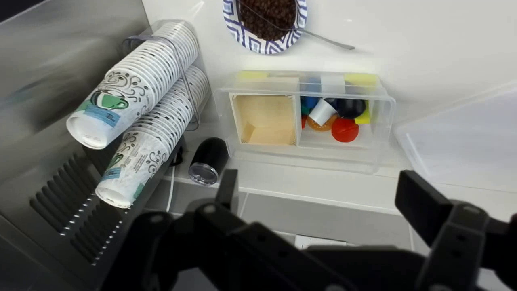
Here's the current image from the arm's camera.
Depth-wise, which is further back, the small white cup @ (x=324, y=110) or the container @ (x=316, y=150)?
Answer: container
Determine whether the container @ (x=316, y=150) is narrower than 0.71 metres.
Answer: yes
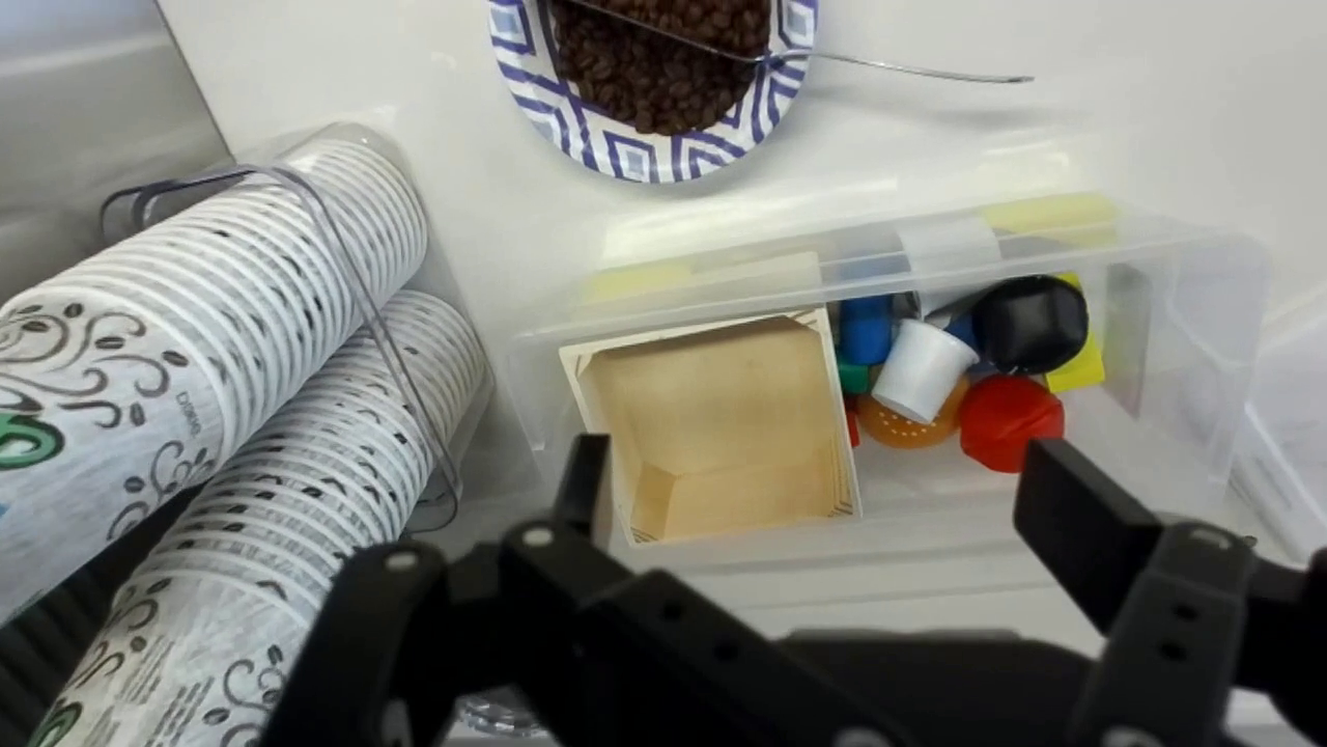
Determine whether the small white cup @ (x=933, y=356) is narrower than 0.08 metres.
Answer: yes
